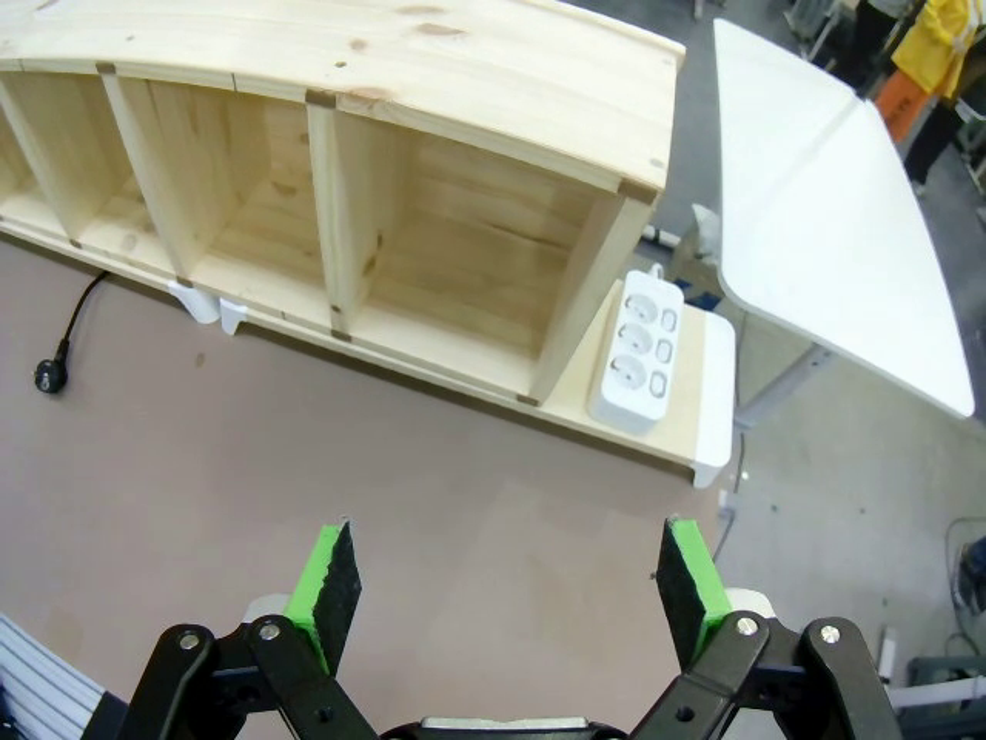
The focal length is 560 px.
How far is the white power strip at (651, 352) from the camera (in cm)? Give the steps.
Real size ≈ 7.0 cm
Opposite edges: (609, 344), (676, 358)
Size in pixels = √((676 − 609)² + (358 − 344)²) = 68 px
Depth = focal length × real size ÷ size in pixels = 560 × 7.0 ÷ 68 = 57.6 cm
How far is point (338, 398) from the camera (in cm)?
55.8
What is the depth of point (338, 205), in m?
0.376
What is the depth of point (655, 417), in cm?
50.8
